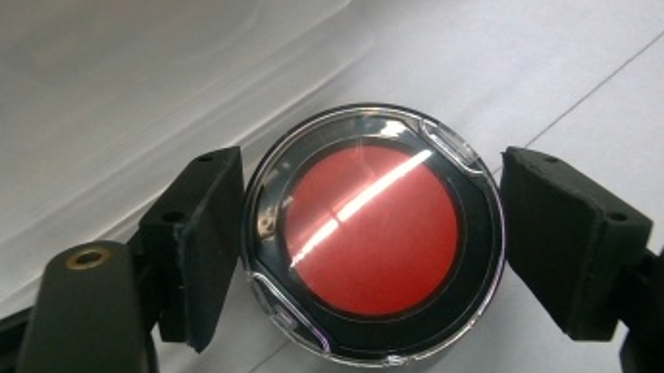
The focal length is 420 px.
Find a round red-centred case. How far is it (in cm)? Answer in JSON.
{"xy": [374, 233], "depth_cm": 8.8}
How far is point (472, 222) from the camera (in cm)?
8.8
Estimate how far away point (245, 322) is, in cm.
10.7
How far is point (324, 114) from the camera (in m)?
0.093
